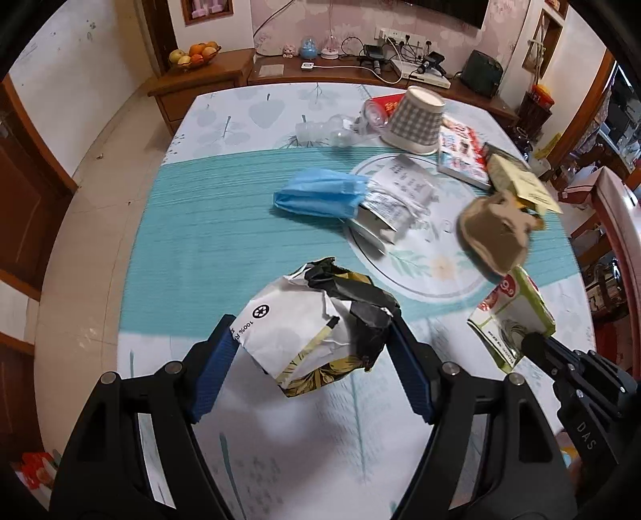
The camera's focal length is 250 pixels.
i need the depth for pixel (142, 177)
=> Approximately 132.2 cm
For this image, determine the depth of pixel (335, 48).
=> Approximately 129.4 cm
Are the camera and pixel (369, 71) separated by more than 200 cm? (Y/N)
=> N
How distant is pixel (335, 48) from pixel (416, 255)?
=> Approximately 177.3 cm
